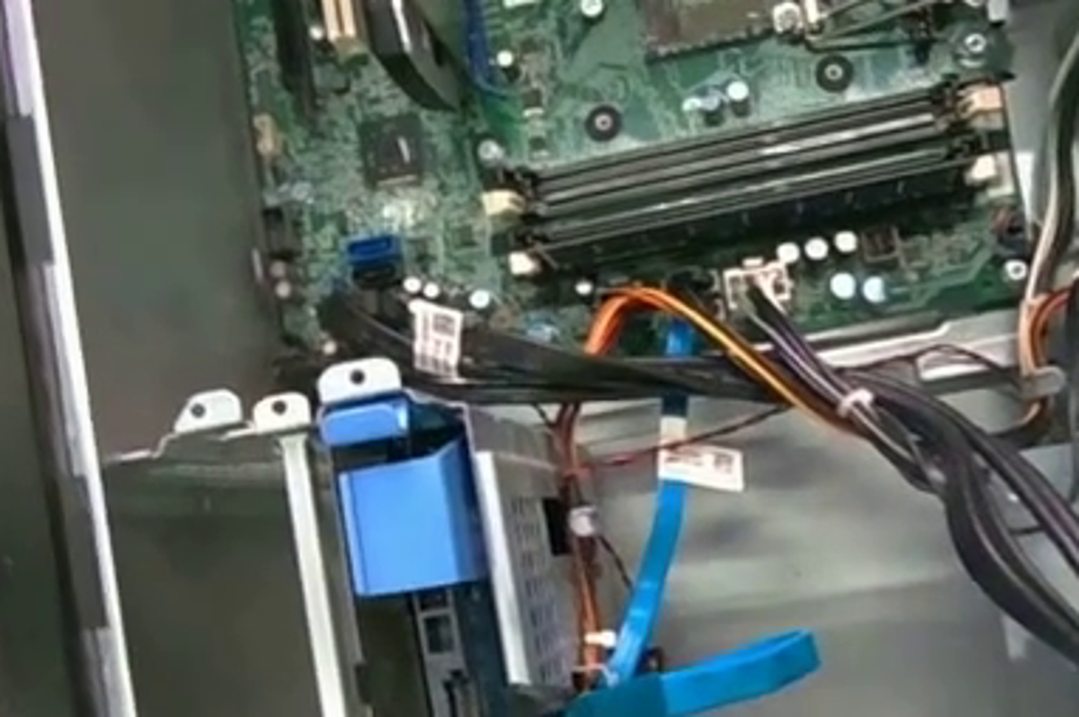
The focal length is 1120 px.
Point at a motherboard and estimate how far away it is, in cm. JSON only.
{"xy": [571, 55], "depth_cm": 36.9}
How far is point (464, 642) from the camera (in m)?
0.23
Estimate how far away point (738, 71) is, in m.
0.36
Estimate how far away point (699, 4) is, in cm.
36.0
